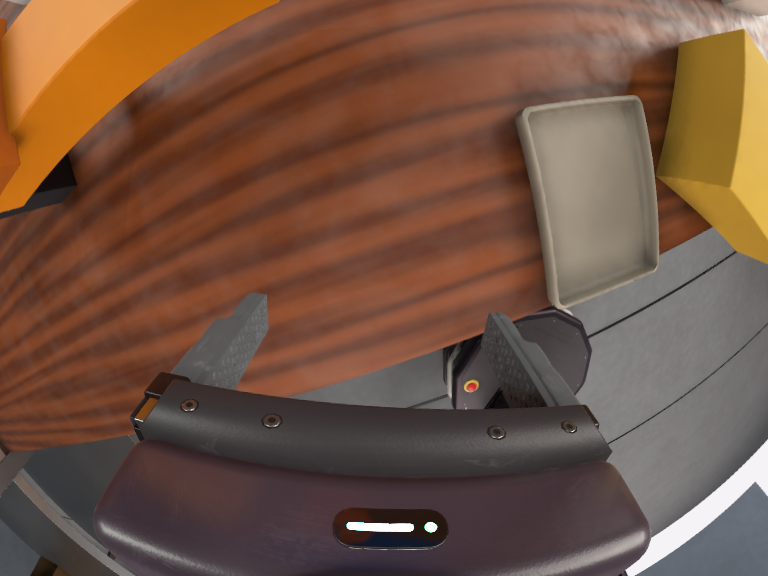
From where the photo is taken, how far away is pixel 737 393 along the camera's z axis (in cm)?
160.6

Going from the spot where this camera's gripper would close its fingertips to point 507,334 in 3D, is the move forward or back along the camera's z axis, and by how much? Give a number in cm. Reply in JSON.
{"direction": "back", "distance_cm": 2.2}

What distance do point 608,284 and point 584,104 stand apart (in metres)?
0.170

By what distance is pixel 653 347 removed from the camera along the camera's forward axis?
4.288 feet

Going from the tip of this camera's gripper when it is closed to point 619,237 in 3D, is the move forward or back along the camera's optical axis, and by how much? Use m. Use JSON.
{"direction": "forward", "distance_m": 0.104}

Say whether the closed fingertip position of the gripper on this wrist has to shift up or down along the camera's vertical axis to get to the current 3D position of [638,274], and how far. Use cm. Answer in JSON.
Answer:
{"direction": "up", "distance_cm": 3.0}

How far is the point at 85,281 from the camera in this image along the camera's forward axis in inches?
10.43

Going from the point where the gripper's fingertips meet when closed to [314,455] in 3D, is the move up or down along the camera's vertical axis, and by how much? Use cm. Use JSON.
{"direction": "down", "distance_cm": 1.6}

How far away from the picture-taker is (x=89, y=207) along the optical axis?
0.238 m

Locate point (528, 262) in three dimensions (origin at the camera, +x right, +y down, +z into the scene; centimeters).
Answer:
(13.0, -2.3, 27.8)

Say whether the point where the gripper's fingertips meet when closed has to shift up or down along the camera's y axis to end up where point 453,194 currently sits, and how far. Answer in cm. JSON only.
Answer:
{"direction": "up", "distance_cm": 9.2}

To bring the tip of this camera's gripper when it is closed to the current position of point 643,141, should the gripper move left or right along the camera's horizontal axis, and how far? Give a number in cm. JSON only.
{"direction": "right", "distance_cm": 24.9}

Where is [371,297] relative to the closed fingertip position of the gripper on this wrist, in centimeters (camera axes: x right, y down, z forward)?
(-0.7, -0.8, 12.1)

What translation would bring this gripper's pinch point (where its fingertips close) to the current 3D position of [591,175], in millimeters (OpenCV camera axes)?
(190, -118, 83)

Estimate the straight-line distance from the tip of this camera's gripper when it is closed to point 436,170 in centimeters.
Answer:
14.6

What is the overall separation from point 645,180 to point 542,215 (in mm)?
135

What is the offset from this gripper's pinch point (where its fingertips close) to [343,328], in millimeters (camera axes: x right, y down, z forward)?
(-33, 20, 130)

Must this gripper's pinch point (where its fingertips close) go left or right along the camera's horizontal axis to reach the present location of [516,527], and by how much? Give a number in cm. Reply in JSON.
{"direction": "right", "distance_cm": 2.6}

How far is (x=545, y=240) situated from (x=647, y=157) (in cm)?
14.4

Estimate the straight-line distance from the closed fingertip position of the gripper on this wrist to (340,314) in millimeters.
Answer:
130
